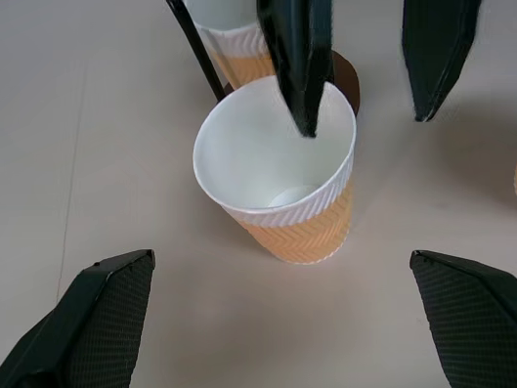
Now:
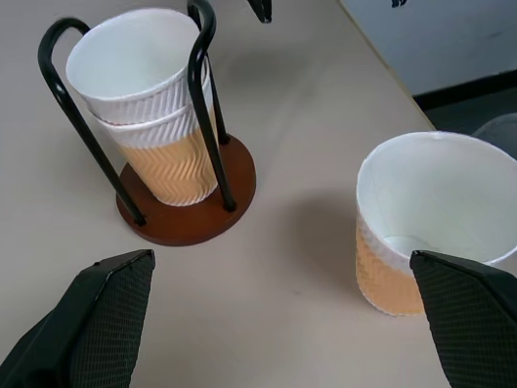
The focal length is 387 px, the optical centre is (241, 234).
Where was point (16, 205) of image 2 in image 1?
[144, 123]
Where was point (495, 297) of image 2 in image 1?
on the gripper
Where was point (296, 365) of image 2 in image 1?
hidden
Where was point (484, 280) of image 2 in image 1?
on the gripper
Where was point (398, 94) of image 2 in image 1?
out of view
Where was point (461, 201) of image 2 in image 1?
out of view
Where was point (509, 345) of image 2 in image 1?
on the gripper
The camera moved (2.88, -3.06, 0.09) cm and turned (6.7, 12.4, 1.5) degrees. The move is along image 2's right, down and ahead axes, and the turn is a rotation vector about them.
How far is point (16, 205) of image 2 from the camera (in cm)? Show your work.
Match in image 1: (144, 123)
Lens distortion: small
Without the rotation = (144, 123) rotated by (-6.7, -12.4, -1.5) degrees = (50, 168)
Disparity in y = 168 - 205 = -37 px
Pixels from centre = 168 - 234 = -66 px
Depth = (focal length * move down - pixels from centre * move ahead) / disparity = (387 * (-3.06) - (-66) * 0.09) / (-37) = (-1184.22 - (-5.94)) / (-37) = -1178.28 / (-37) = 31.8 cm
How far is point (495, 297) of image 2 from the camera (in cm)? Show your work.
Match in image 1: it moves with the camera, so can't triangulate
Depth: about 7.0 cm
